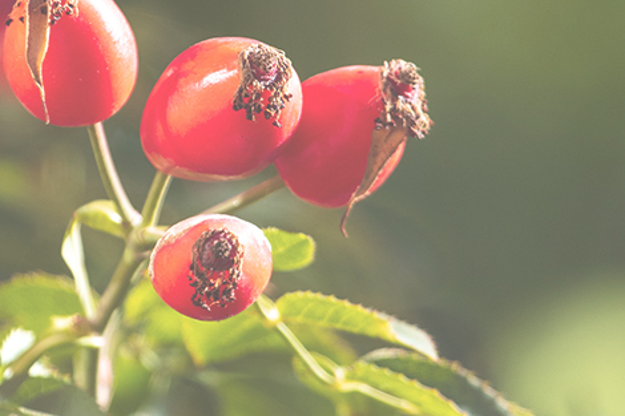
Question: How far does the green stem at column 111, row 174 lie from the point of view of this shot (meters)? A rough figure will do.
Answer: Approximately 0.14 m

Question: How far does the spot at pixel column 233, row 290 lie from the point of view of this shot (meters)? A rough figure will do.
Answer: Approximately 0.13 m

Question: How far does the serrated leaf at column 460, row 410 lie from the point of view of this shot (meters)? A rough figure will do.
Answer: Approximately 0.14 m

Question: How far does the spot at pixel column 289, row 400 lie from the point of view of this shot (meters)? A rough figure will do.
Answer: Approximately 0.18 m

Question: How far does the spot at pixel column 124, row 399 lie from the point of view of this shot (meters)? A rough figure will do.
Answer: Approximately 0.17 m

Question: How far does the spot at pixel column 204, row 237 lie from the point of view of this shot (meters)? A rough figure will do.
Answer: Approximately 0.13 m

